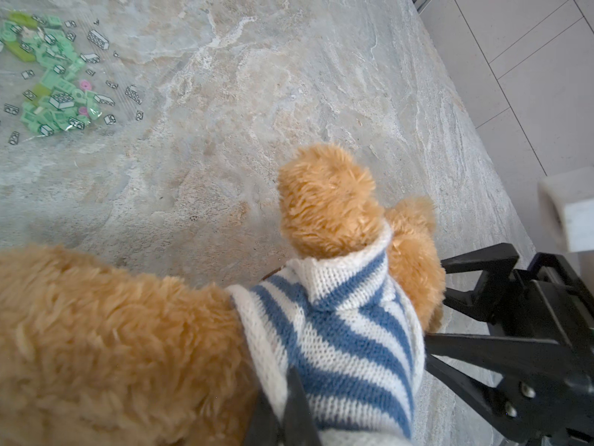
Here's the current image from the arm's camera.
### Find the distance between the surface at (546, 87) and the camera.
20.1in

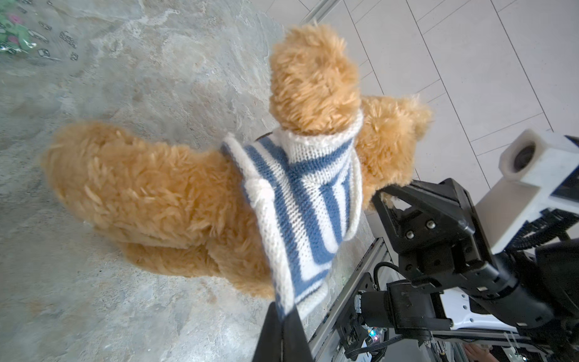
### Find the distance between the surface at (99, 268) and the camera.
6.8in

